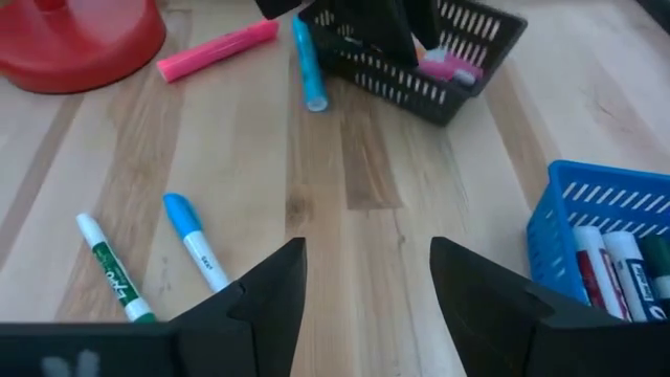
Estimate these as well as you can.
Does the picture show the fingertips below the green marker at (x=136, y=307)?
No.

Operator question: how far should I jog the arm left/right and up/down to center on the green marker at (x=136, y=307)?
4.9 in to the left, then 2.9 in down.

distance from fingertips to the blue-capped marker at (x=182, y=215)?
~6.2 in.

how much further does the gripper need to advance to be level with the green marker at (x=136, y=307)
~2.4 in.

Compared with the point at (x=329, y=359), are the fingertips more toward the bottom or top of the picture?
Top.

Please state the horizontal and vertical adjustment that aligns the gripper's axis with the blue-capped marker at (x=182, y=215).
4.4 in to the left, then 1.4 in down.

